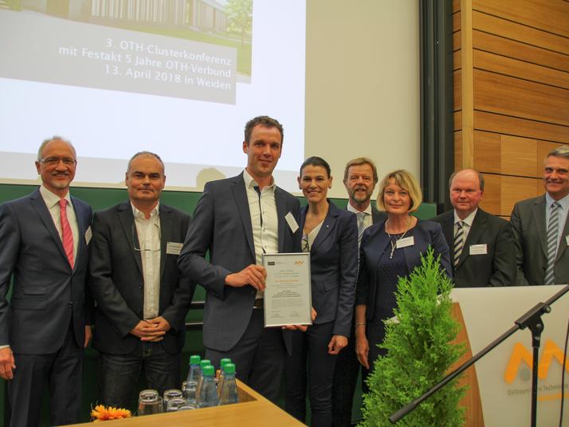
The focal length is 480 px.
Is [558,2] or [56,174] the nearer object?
[56,174]

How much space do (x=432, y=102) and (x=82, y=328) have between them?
12.4 feet

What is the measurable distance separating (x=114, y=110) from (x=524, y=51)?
165 inches

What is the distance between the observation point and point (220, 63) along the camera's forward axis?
12.2 ft

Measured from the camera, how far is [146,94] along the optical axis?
3.43m

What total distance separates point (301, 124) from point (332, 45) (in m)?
0.85

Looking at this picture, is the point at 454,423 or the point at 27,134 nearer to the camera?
the point at 454,423

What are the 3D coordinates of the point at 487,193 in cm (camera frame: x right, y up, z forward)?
(201, 20, 475)

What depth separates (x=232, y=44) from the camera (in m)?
3.78

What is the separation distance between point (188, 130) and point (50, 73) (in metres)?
0.98

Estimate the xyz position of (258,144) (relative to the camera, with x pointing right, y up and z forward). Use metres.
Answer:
(-0.12, 0.32, 2.22)

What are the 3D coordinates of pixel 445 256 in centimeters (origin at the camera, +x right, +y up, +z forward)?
(88, -24, 263)

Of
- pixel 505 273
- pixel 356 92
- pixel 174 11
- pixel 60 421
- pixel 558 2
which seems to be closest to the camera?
pixel 60 421

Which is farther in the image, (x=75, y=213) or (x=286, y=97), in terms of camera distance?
(x=286, y=97)

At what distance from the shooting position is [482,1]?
4.79 metres

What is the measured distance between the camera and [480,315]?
152 cm

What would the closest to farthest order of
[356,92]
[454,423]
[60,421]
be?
[454,423]
[60,421]
[356,92]

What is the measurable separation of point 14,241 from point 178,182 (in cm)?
146

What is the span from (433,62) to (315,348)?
3370 millimetres

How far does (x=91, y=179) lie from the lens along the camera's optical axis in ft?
10.7

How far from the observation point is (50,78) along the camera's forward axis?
3.12m

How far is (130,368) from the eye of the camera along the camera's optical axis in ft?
7.96

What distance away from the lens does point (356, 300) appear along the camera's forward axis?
272 cm
